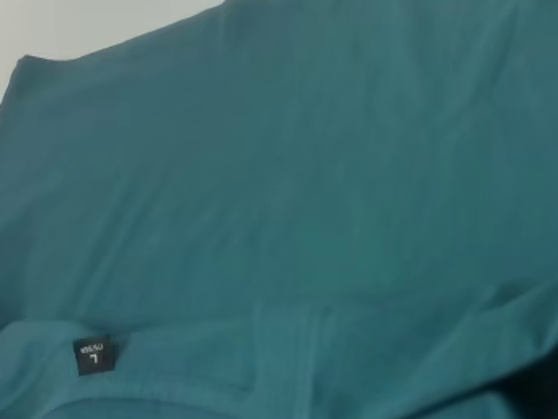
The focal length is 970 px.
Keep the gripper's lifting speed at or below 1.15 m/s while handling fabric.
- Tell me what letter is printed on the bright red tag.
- The tag is black; it shows L.
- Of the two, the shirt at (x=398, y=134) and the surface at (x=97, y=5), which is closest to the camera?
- the shirt at (x=398, y=134)
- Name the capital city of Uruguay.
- Montevideo
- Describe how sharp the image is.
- The image is somewhat soft and blurry, so fine details are hard to make out.
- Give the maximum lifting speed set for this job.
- 1.15 m/s
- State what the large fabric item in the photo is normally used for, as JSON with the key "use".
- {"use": "wearing as clothing"}
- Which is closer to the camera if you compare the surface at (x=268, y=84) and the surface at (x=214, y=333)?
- the surface at (x=214, y=333)
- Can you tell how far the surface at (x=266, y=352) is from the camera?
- 38.1cm
